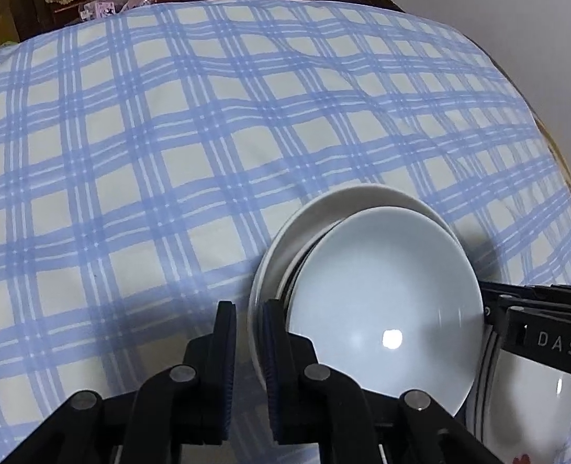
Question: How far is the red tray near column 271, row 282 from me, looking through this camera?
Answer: This image doesn't seem to have a red tray in it.

Question: Where in the image do you see a pale blue bowl, and how far from the camera (in m)?
Answer: column 382, row 305, 0.162 m

Question: From this vantage point, how far off is point column 247, row 142?
Answer: 0.216 m

Question: What's the range from the camera to point column 172, row 100?
Answer: 0.212 m

Question: Can you see whether the blue-and-white checked cloth near column 100, row 149 or point column 17, row 258 is farther from the camera?
Answer: The blue-and-white checked cloth near column 100, row 149

